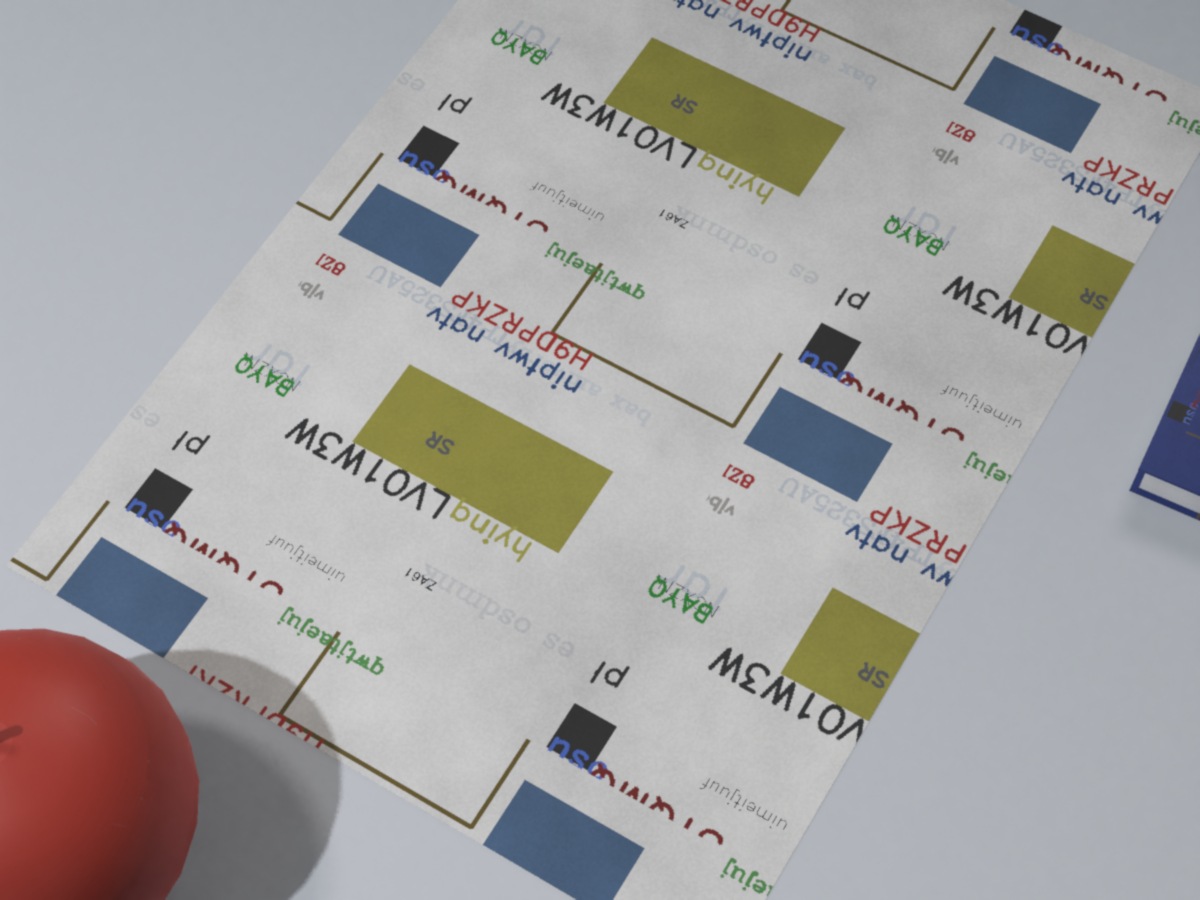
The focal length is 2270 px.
From the camera, how far is the point at 799,16?
A. 144.2 cm B. 66.7 cm C. 30.8 cm D. 14.3 cm
Answer:
B
How far is the point at 266,167 located from the point at 253,369?
A. 2.6 cm B. 6.6 cm C. 4.1 cm D. 1.6 cm
Answer:
B
How far is the point at 485,711 located from the point at 703,728?
A. 5.4 cm B. 11.5 cm C. 7.9 cm D. 3.7 cm
Answer:
A
How far is the point at 253,369 from me, looking through this camera?
A. 61.1 cm B. 99.3 cm
Answer:
A
How far from the camera would you say the point at 883,168 is?
A. 64.1 cm B. 27.0 cm C. 41.6 cm D. 98.7 cm
Answer:
A
So is the point at 703,728 further from the camera than 30 cm, would you say?
A. No B. Yes
Answer:
B
Depth reading at the point at 209,590?
A. 58.0 cm B. 106.2 cm
Answer:
A
